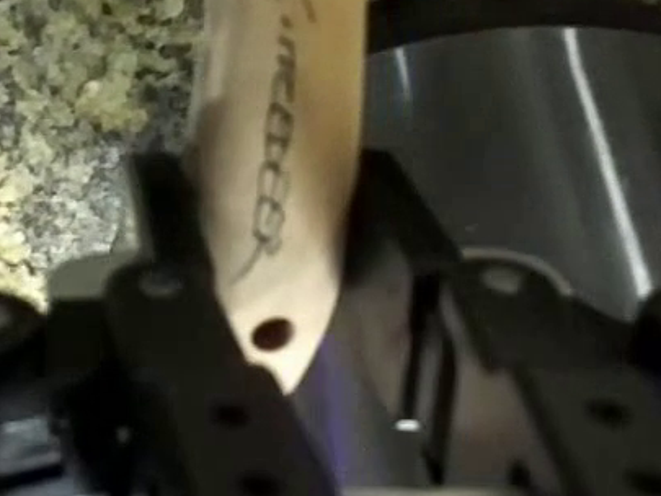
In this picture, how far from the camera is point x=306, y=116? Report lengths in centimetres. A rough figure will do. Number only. 16
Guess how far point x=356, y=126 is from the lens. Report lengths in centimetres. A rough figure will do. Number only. 17
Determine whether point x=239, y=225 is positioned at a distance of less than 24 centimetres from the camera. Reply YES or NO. YES.
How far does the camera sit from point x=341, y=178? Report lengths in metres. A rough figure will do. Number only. 0.17
